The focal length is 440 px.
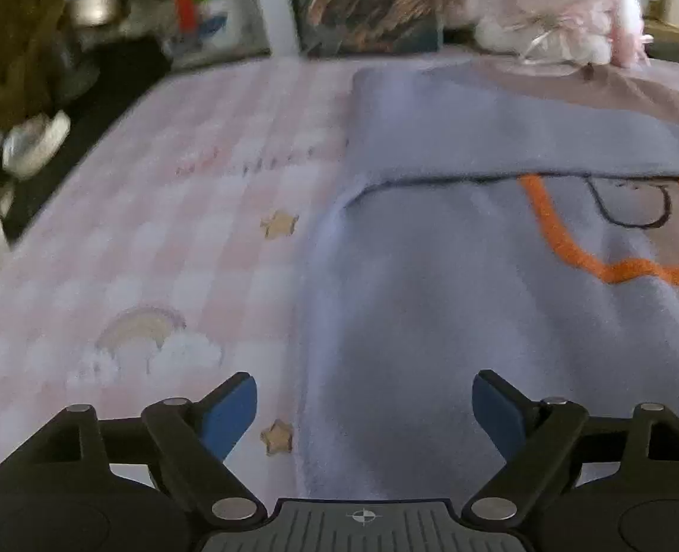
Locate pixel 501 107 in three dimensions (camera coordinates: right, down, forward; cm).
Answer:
(13.3, -13.9, 33.0)

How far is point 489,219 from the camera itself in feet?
0.797

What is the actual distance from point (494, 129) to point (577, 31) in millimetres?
210

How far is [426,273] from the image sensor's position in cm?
22.2

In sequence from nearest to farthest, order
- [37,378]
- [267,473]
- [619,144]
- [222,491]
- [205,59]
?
[222,491], [267,473], [37,378], [619,144], [205,59]

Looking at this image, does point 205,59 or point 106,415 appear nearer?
point 106,415

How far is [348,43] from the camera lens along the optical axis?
45.9 centimetres

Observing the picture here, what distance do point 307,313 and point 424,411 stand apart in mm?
79

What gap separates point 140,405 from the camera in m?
0.208

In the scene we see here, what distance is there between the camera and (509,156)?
0.923 feet

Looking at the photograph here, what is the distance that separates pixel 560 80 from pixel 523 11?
0.308ft

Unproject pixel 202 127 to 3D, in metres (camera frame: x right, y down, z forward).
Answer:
(-0.137, -0.145, 0.406)

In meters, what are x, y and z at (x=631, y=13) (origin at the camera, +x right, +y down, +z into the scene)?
(0.319, -0.293, 0.346)

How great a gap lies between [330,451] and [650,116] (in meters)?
0.383

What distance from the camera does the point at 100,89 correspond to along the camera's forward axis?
44.7 centimetres

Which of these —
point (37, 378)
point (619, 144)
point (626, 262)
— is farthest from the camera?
point (619, 144)

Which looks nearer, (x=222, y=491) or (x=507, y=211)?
(x=222, y=491)

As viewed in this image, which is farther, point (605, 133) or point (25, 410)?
point (605, 133)

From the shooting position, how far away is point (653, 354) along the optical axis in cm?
16.3

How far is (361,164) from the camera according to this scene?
295mm

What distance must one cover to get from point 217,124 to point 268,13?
191 mm

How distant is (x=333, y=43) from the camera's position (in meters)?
0.465

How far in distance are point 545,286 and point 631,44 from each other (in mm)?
377
